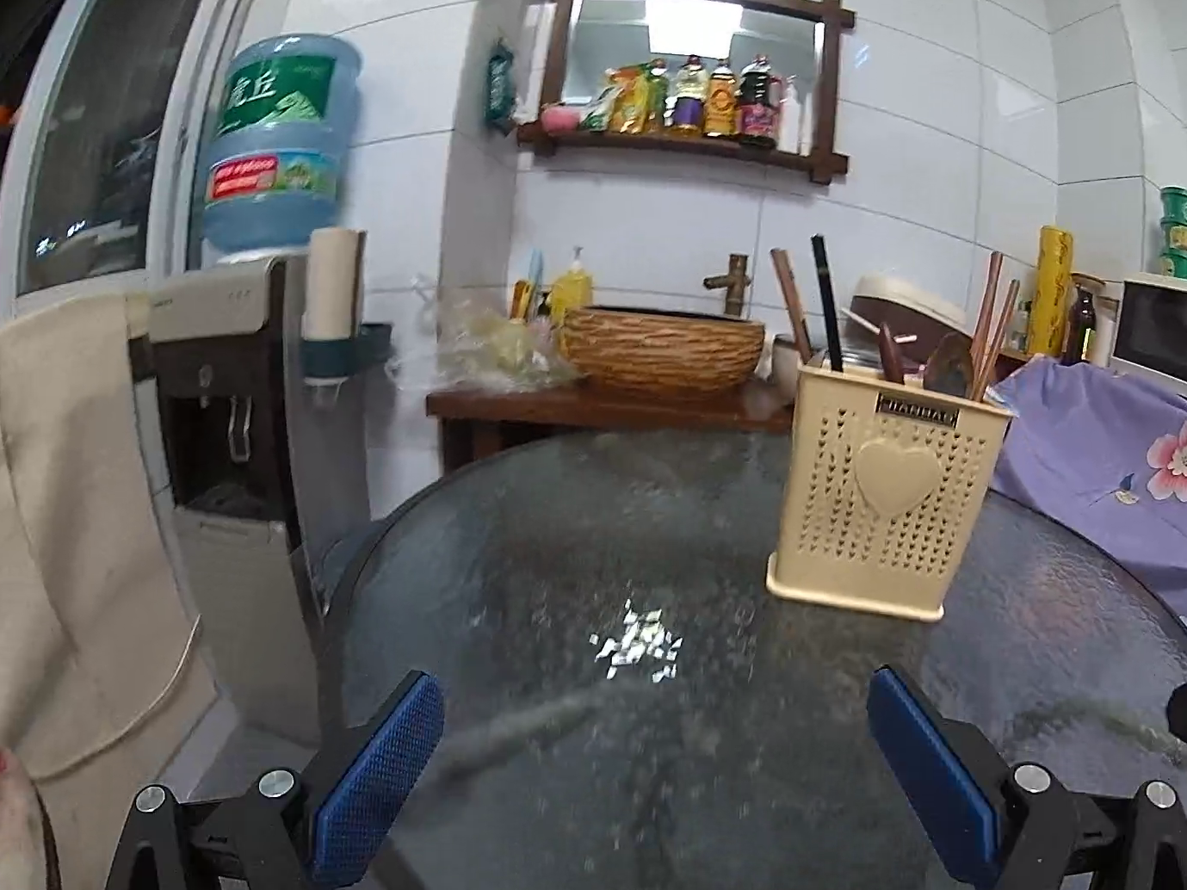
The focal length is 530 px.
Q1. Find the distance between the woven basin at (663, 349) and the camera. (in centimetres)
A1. roughly 82.8 centimetres

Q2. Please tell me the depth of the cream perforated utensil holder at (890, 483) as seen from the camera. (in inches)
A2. roughly 12.0 inches

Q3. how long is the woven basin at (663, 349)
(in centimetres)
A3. roughly 37.1 centimetres

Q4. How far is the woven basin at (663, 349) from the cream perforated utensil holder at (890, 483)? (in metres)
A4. roughly 0.596 metres

